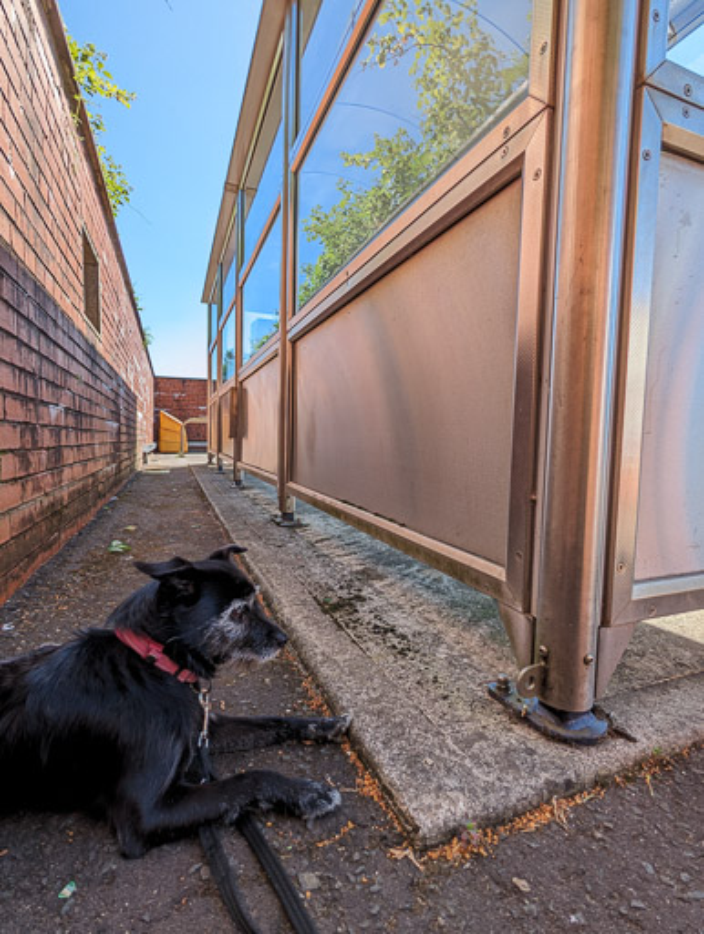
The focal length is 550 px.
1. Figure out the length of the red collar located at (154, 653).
12.2 cm.
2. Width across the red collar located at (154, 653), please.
2.5 cm.
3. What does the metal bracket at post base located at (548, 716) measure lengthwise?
16.5 cm.
